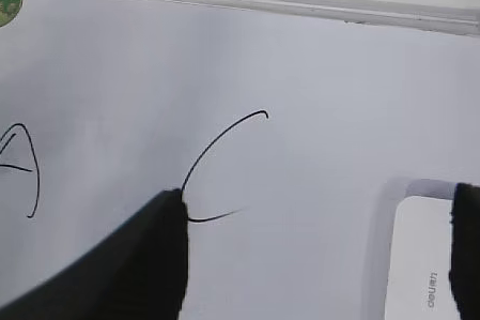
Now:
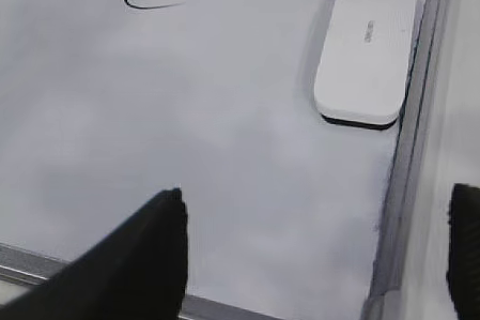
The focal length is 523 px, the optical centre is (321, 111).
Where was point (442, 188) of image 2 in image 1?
out of view
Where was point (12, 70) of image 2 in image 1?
hidden
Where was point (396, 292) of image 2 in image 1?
out of view
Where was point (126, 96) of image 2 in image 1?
out of view
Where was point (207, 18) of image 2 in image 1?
[263, 232]
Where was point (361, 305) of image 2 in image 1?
out of view
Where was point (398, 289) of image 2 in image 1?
out of view
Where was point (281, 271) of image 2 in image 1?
out of view
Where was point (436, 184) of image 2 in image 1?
out of view
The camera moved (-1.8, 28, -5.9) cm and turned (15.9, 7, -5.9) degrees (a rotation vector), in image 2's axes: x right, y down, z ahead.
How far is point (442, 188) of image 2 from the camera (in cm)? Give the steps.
Match in image 1: out of view, so can't triangulate
Depth by eye: about 34.7 cm
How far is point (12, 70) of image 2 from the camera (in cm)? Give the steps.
Match in image 1: hidden, so can't triangulate
Depth by eye: about 40.3 cm
